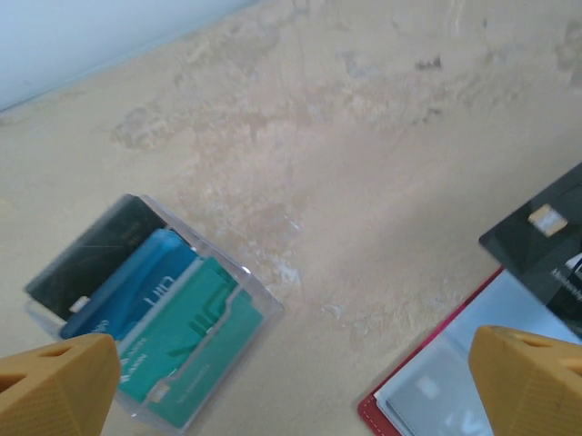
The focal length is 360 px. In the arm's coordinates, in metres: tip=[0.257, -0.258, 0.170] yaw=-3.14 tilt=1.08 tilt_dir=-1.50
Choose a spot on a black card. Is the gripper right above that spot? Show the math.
Black card: at (75, 274)
Going straight down, the gripper lands at: (319, 414)
Gap right in the image ≈ -0.150 m
Gap up in the image ≈ 0.072 m
Image right, in the arm's axes = (cos(yaw), sin(yaw)) = (cos(-3.14), sin(-3.14)) = (-1.000, -0.002)
Image up, in the arm's axes = (-sin(yaw), cos(yaw)) = (0.002, -1.000)
Move = gap right × image right + gap up × image up = -0.150 × (-1.000, -0.002) + 0.072 × (0.002, -1.000) = (0.150, -0.072) m
Goal = tip + move = (0.257, -0.258) + (0.150, -0.072) = (0.407, -0.330) m
Length of the move = √(0.150² + (-0.072)²) = 0.166 m
Lined up (within 0.02 m)? 0.166 ≥ 0.02, so no
